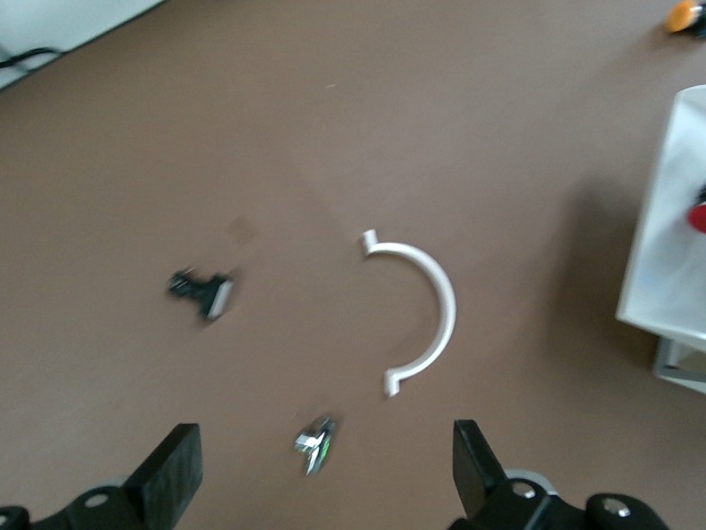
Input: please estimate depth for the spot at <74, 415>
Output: Around 45.9 cm
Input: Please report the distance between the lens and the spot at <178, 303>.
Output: Around 48.6 cm
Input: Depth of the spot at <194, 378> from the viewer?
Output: Around 48.1 cm
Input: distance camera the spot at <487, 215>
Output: Around 55.4 cm
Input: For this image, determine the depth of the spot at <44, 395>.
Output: Around 45.6 cm
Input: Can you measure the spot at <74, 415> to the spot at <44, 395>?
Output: Around 3.8 cm
